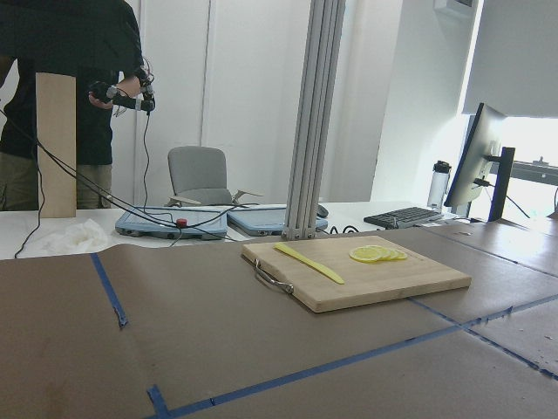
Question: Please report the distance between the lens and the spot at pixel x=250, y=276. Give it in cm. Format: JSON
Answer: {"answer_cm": 63.8}

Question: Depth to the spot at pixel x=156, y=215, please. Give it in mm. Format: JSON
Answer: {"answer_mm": 1190}

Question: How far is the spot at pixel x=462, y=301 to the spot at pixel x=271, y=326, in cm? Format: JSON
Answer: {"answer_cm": 32.7}

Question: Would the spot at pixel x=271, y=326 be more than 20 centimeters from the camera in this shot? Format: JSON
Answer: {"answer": true}

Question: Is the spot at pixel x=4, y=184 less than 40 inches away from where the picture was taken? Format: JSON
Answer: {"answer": false}

